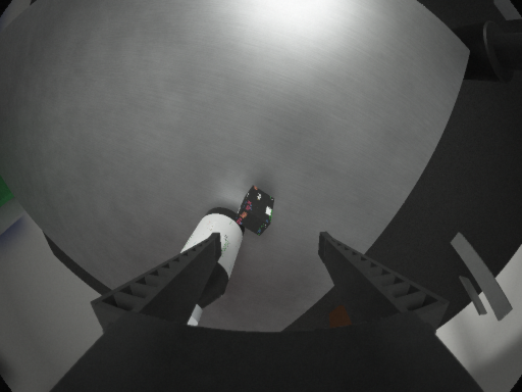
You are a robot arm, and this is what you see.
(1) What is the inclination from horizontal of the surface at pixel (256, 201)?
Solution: 90°
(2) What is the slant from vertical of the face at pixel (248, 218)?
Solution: 89°
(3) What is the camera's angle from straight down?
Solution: 29°
